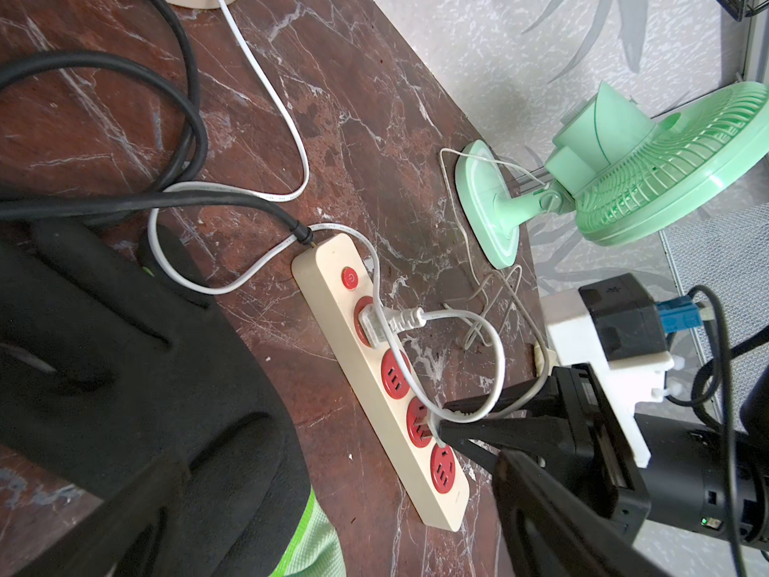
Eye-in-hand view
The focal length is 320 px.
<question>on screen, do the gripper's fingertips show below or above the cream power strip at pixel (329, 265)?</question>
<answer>The gripper's fingertips appear below the cream power strip at pixel (329, 265) in the photo.</answer>
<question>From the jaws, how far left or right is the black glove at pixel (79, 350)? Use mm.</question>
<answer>Probably 108 millimetres left.</answer>
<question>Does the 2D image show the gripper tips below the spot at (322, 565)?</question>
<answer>No.</answer>
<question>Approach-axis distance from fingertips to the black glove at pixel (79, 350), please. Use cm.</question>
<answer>4.7 centimetres.</answer>
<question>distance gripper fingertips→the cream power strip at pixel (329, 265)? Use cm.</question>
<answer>About 14.9 centimetres.</answer>
